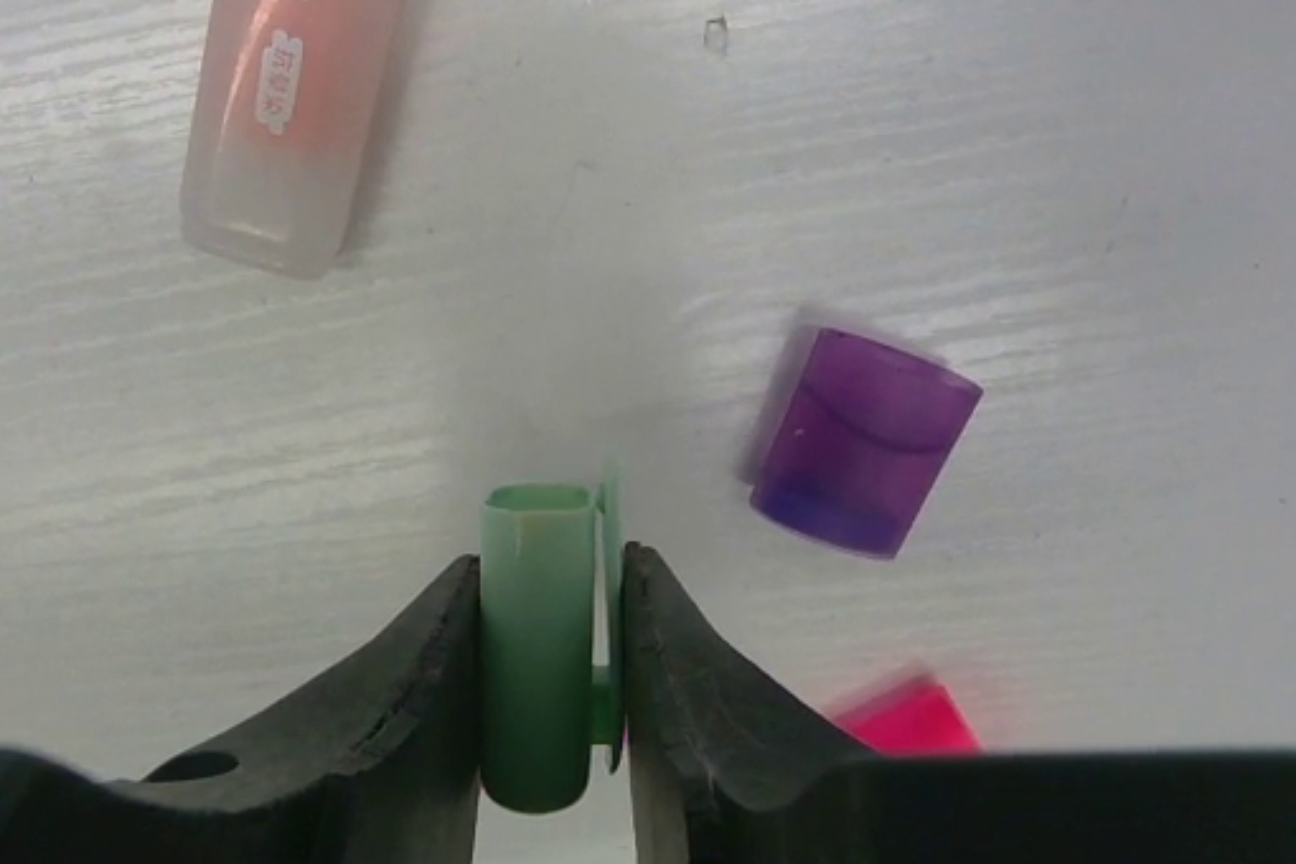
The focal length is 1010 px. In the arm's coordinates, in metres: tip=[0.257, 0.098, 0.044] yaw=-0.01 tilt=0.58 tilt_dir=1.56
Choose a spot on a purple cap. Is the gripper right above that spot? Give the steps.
Purple cap: pixel (877, 415)
Going straight down, the gripper lands at: (556, 576)
Offset right in the image ≈ 0.048 m
Offset up in the image ≈ 0.022 m
Image right, in the arm's axes = (cos(yaw), sin(yaw)) = (cos(-0.01), sin(-0.01)) = (1.000, -0.010)
Image up, in the arm's axes = (-sin(yaw), cos(yaw)) = (0.010, 1.000)
Move = offset right × image right + offset up × image up = 0.048 × (1.000, -0.010) + 0.022 × (0.010, 1.000) = (0.048, 0.022) m
Goal = tip + move = (0.257, 0.098) + (0.048, 0.022) = (0.305, 0.120) m
Length of the move = √(0.048² + 0.022²) = 0.053 m
Lined up (within 0.02 m)? 0.053 ≥ 0.02, so no
